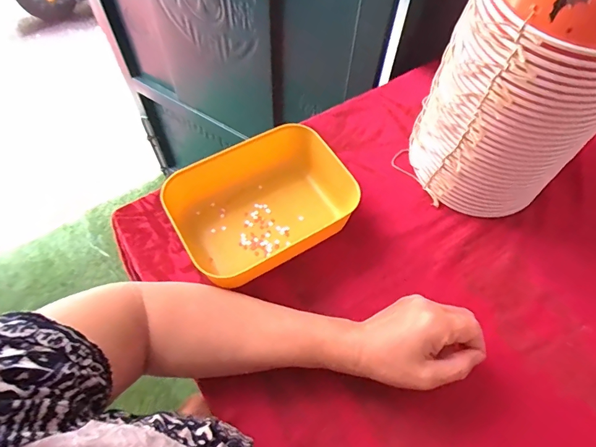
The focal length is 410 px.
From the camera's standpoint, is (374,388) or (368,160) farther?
(368,160)

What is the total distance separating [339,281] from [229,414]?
0.574ft

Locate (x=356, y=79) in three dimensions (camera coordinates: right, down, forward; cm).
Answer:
(9.8, -24.1, 67.8)

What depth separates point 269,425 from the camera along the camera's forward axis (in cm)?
37.8

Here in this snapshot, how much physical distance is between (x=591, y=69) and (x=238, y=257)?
0.363m

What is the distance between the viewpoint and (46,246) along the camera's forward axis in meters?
1.436

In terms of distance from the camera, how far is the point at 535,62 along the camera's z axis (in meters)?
0.310

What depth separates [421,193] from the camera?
0.512 metres

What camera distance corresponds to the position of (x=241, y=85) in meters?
0.929

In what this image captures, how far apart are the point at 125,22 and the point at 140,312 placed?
91.3cm

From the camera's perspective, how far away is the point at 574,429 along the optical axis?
38.2 centimetres

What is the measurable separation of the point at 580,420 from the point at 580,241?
0.201 metres

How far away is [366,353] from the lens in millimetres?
350

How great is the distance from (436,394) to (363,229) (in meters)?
0.188

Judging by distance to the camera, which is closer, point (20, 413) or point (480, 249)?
point (20, 413)

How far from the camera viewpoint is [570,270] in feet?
1.516

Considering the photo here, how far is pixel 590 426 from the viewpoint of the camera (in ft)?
1.256

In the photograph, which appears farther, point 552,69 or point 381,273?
point 381,273

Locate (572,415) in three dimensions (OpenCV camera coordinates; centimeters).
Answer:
(26.2, 18.3, 38.7)

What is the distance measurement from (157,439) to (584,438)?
381 mm

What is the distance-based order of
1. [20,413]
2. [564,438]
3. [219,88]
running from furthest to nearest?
1. [219,88]
2. [564,438]
3. [20,413]

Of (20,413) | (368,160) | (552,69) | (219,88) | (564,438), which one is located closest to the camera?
(20,413)

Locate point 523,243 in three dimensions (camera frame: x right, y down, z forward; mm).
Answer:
(266, 24, 478)
